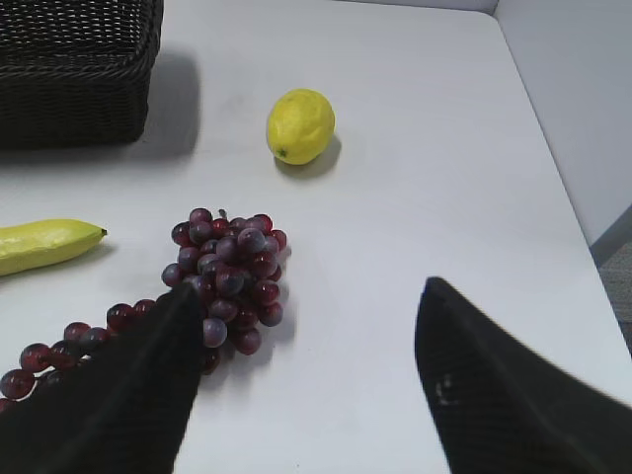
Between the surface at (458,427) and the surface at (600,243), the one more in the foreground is the surface at (458,427).
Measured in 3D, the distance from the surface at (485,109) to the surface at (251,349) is 0.373 meters.
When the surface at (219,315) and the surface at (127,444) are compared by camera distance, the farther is the surface at (219,315).
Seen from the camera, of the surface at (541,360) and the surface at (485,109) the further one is the surface at (485,109).
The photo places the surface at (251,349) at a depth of 0.321 meters.
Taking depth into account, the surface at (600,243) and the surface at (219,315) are 0.332 meters apart.
